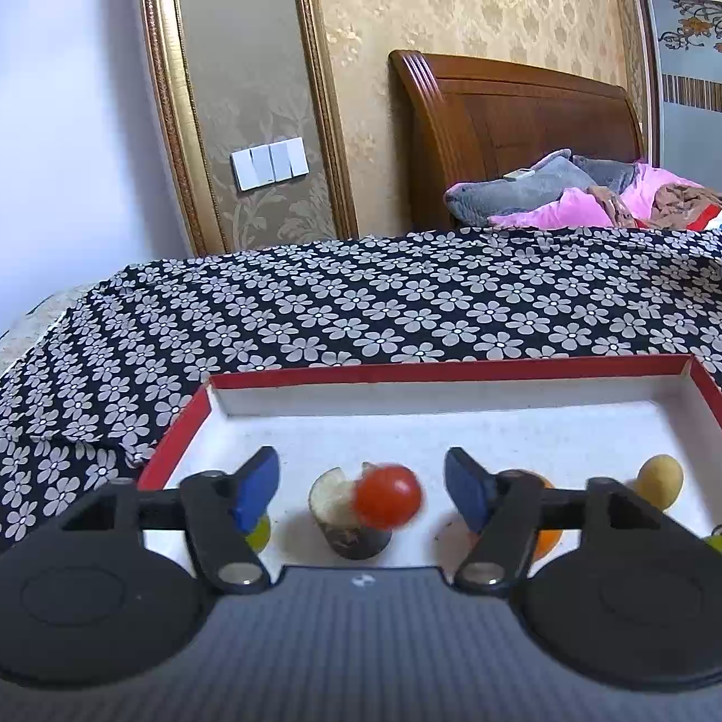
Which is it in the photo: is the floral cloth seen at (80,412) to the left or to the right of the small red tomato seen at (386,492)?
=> left
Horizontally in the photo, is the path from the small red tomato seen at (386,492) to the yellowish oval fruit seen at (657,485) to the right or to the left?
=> right
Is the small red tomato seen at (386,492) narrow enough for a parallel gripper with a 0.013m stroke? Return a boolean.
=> false
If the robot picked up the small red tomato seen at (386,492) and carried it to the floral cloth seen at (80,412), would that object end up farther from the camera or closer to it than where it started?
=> farther
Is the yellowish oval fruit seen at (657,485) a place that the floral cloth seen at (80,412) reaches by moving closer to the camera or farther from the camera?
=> closer
